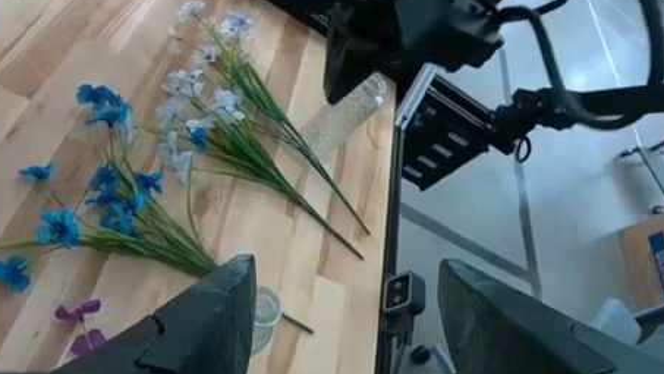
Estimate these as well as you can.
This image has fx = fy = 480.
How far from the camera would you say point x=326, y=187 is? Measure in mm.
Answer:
635 millimetres
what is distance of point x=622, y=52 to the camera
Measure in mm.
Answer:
4698 millimetres
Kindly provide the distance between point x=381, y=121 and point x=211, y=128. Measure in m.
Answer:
0.321 metres
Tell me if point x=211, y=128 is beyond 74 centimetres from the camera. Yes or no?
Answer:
no
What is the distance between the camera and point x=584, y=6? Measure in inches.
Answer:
192.9 inches
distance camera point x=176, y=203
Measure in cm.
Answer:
49.9 centimetres
